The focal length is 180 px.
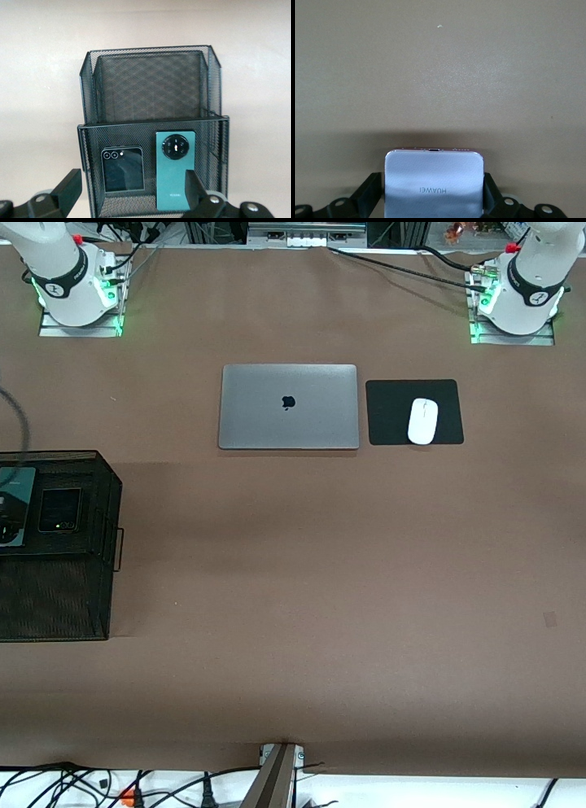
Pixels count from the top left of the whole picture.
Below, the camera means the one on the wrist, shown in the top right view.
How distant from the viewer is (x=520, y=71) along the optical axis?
0.475ft

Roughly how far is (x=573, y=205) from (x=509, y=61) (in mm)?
130

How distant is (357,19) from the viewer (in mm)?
144

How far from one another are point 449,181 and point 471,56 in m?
0.098

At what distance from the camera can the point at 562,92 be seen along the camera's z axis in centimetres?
14.5

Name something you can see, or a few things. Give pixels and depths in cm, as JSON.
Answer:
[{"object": "pale-lilac phone", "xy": [434, 170], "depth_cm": 12.5}]

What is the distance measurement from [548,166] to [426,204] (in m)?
0.103

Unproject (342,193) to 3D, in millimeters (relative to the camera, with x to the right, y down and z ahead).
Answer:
(-81, 67, 143)

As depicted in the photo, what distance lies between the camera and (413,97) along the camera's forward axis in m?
0.144

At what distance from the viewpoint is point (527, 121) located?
14.5 centimetres

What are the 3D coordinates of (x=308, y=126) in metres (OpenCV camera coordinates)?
(-0.109, 0.013, 0.143)

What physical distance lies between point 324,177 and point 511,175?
0.154 meters

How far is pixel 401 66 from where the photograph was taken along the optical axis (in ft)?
0.472

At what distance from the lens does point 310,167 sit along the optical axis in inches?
5.62

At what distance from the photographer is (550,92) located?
14.5 centimetres
